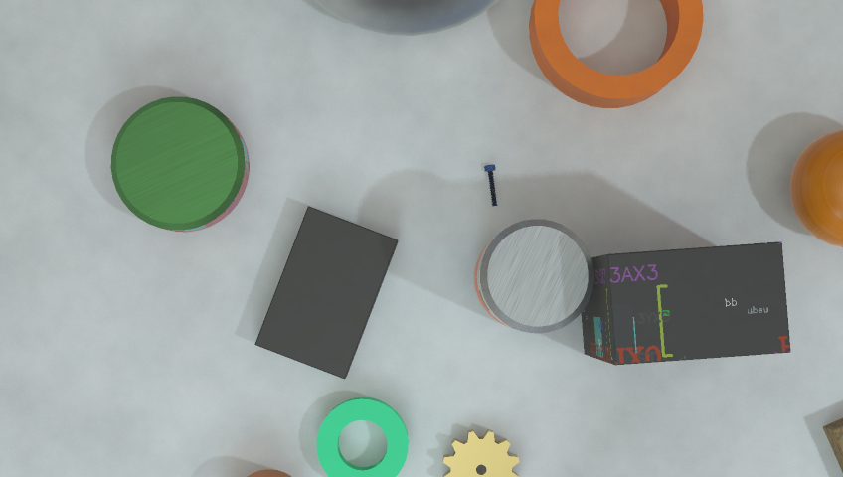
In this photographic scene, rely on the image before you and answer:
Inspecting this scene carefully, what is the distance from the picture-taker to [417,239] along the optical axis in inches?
39.55

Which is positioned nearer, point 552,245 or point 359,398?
point 552,245

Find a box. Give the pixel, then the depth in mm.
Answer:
(326, 292), 979 mm

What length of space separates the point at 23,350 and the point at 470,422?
295 millimetres

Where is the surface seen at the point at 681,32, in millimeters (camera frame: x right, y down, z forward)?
(163, -129, 962)

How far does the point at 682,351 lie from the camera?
842 mm

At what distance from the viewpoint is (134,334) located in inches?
39.44

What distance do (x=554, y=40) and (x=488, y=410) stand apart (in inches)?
9.55

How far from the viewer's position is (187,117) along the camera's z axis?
97.2 centimetres

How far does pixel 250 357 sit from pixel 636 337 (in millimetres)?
281

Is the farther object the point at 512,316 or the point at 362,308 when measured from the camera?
the point at 362,308

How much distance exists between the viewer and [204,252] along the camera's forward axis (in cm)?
100.4

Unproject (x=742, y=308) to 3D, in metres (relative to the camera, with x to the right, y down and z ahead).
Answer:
(0.176, 0.038, 0.843)

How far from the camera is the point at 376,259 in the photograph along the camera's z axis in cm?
98.0

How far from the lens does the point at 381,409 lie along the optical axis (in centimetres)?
98.1

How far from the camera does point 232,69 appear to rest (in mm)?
1009

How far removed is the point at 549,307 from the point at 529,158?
6.13 inches
